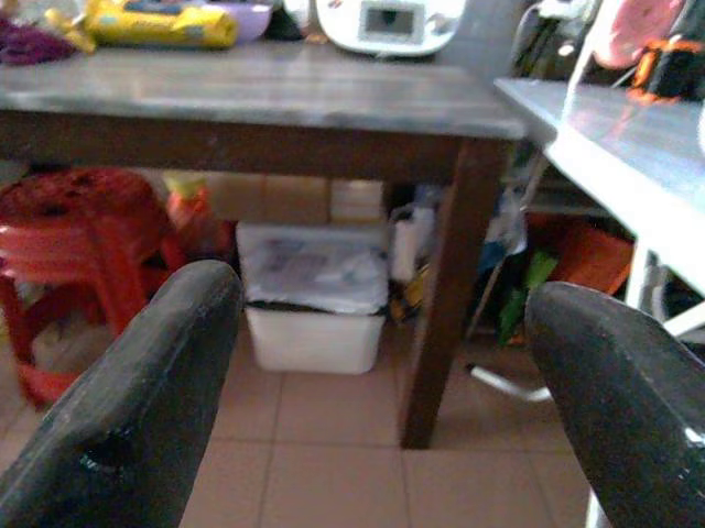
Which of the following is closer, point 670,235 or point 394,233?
point 670,235

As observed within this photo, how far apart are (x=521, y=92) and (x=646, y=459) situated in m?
0.786

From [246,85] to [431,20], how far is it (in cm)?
44.0

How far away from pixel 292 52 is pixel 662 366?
0.916 m

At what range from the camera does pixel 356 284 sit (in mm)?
1004

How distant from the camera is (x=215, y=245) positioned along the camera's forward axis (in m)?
1.229

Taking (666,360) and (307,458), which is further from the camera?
(307,458)

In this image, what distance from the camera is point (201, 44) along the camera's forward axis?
0.811 m

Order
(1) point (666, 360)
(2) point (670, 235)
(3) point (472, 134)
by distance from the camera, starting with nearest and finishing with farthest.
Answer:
(1) point (666, 360), (2) point (670, 235), (3) point (472, 134)

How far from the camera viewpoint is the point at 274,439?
3.157 ft

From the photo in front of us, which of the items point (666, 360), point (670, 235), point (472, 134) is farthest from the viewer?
point (472, 134)

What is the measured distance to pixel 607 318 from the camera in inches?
3.02

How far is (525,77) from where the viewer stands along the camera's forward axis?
1.054 m

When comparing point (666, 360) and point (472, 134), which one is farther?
point (472, 134)

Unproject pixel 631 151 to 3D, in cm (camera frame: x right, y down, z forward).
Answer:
(30.5, -12.6, 49.2)

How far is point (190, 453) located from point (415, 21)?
931mm

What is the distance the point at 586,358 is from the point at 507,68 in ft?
4.053

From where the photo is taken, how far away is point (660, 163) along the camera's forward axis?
0.460 meters

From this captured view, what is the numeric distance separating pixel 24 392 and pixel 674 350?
3.940 feet

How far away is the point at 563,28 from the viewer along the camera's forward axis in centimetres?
90.6

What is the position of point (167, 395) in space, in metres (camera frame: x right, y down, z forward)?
(-0.027, 0.019, 0.066)

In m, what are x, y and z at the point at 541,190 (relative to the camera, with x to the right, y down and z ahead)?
(0.422, -0.168, 1.017)

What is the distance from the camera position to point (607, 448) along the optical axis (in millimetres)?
75
